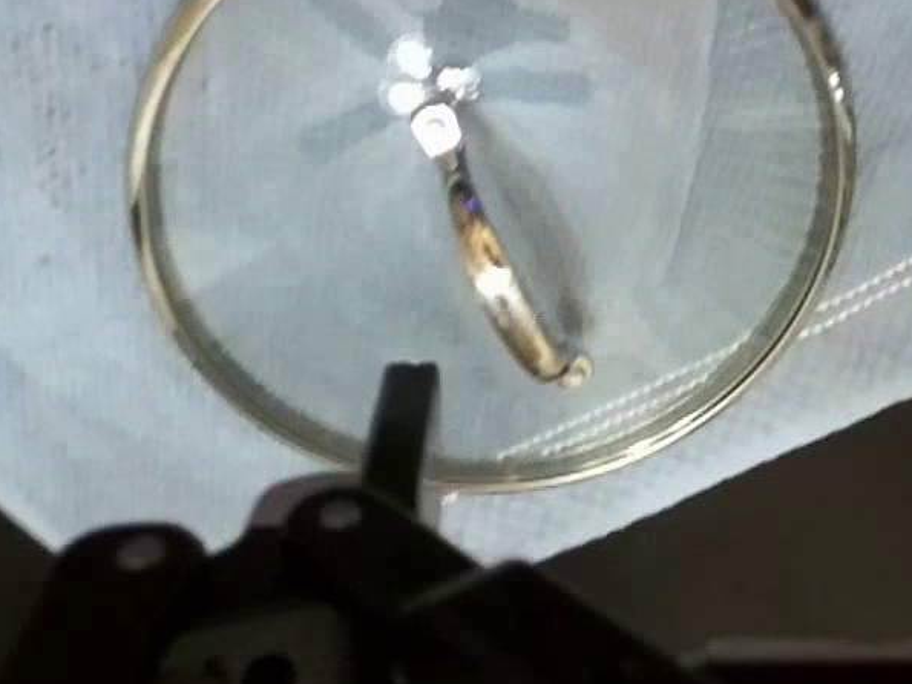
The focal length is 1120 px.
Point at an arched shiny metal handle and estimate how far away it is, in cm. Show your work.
Location: (557, 365)
Opposite edges: (415, 110), (564, 385)
Size in the image = √((564 − 415)² + (385 − 110)²) = 313 px
Physical size ≈ 9.9 cm
Depth = focal length × physical size / size in the image = 1120 × 9.9 / 313 = 35.4 cm
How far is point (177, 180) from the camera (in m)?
0.383
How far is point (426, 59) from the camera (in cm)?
36.9
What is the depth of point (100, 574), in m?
0.104
